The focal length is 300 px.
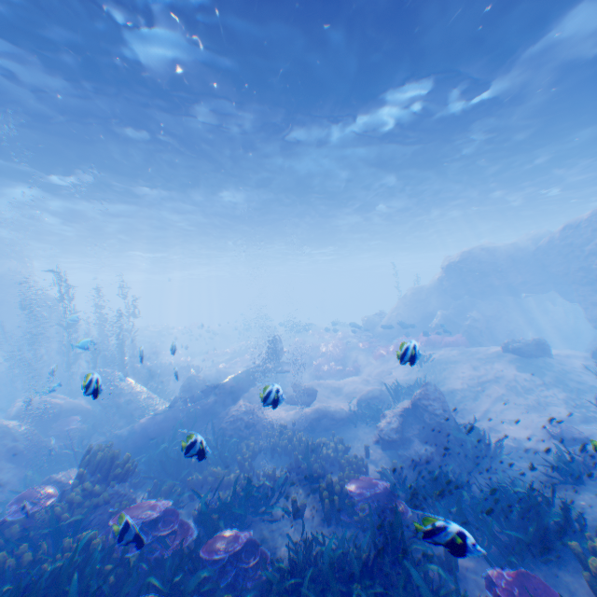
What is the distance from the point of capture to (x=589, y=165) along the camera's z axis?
18250mm

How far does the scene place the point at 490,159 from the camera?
654 inches

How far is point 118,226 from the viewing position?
969 inches

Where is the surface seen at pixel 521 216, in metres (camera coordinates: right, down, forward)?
(22.55, -8.24, 30.12)

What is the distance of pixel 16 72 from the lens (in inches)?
345

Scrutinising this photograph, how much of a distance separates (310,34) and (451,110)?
6.90m

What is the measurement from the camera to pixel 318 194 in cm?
2027

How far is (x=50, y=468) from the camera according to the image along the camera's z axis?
11000 mm

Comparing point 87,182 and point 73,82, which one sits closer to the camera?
point 73,82

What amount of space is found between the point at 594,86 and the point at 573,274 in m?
11.3

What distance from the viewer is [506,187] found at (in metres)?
21.3

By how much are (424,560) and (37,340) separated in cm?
2157

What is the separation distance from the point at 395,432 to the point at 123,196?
19.7 metres

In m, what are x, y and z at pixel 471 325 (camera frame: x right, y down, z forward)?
(11.84, 1.82, 20.42)

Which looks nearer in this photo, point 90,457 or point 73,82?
point 90,457

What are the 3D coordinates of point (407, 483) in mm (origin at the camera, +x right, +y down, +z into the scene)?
(3026, 5156, 8312)

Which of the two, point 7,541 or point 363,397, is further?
point 363,397

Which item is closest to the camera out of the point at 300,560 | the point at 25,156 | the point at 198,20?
the point at 300,560

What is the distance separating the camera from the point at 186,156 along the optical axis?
14.1m

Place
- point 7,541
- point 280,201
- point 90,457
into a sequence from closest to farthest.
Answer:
point 7,541 < point 90,457 < point 280,201

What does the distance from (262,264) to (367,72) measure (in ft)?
145

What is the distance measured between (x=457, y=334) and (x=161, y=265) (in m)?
42.6

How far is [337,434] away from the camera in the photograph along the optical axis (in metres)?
12.3
